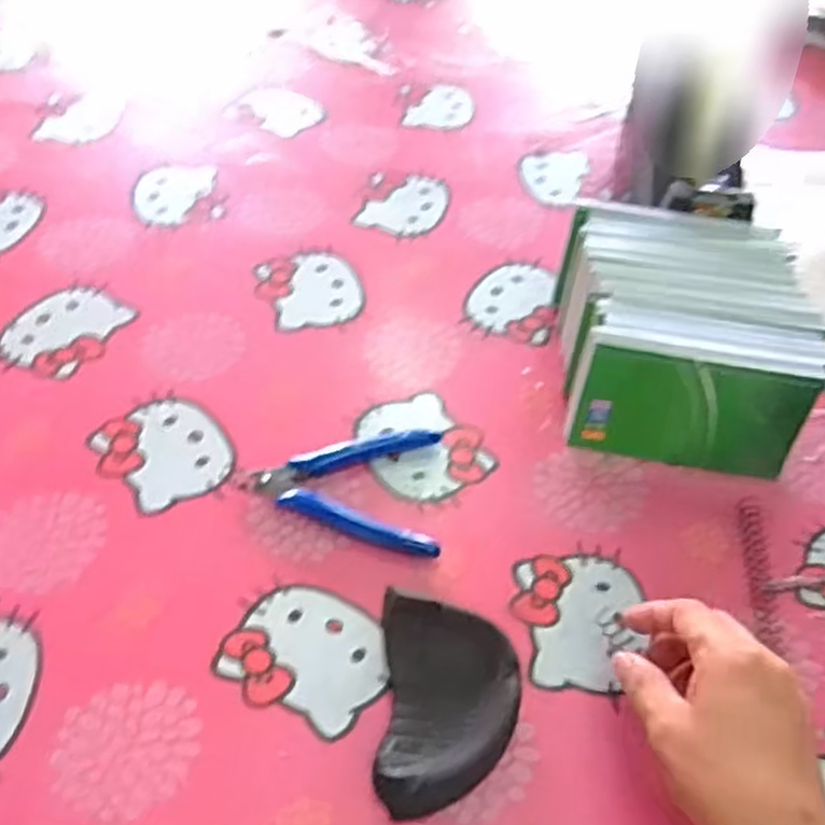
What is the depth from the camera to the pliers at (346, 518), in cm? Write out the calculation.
Opposite edges: (244, 482), (439, 554)
Physical span across the line of sight ≈ 12.6 cm
Span in pixels = √((439 − 244)² + (554 − 482)²) = 208 px
Focal length ≈ 820 px
Depth = focal length × physical span ÷ span in pixels = 820 × 12.6 ÷ 208 = 49.7 cm
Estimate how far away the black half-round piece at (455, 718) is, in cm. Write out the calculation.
Opposite edges: (423, 597), (410, 821)
Physical span across the line of sight ≈ 10.9 cm
Span in pixels = √((423 − 410)² + (821 − 597)²) = 224 px
Depth = focal length × physical span ÷ span in pixels = 820 × 10.9 ÷ 224 = 39.9 cm
